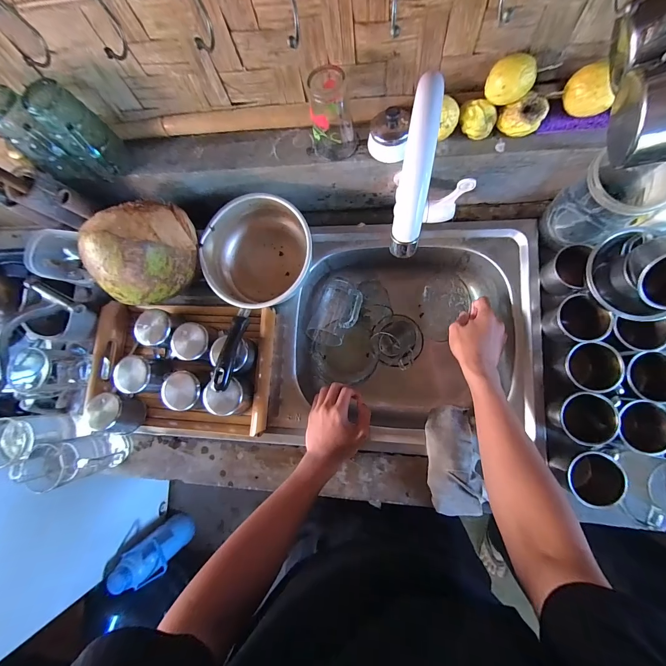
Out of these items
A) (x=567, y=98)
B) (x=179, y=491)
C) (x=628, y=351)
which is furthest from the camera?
(x=179, y=491)

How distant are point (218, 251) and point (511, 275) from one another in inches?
20.51

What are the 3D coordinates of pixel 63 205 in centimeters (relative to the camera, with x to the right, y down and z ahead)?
(-44.6, -21.1, 51.1)

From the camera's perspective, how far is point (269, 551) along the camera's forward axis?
362mm

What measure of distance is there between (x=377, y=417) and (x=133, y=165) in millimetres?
696

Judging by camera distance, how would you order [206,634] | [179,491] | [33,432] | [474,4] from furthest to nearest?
[179,491] > [33,432] > [474,4] > [206,634]

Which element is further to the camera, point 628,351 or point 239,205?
point 239,205

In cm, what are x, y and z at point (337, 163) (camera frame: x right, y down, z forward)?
(0.7, -26.5, 48.1)

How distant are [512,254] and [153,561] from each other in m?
1.589

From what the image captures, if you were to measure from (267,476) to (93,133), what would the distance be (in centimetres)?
61.2

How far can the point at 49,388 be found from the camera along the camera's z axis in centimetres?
58.2

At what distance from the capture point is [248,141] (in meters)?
0.506

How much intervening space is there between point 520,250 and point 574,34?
0.269 metres

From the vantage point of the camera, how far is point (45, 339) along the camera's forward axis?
570 millimetres

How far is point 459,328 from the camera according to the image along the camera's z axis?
0.504m

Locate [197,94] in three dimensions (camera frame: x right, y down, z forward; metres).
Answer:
(-0.205, -0.362, 0.468)

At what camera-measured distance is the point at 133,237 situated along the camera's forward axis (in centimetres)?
44.9

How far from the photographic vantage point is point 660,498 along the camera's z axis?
40.6cm

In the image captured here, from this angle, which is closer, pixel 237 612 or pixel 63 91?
pixel 237 612

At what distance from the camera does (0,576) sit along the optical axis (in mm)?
838

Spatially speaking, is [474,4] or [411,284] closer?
[474,4]

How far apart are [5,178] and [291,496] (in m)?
0.620

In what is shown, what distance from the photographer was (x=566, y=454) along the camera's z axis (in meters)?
0.456
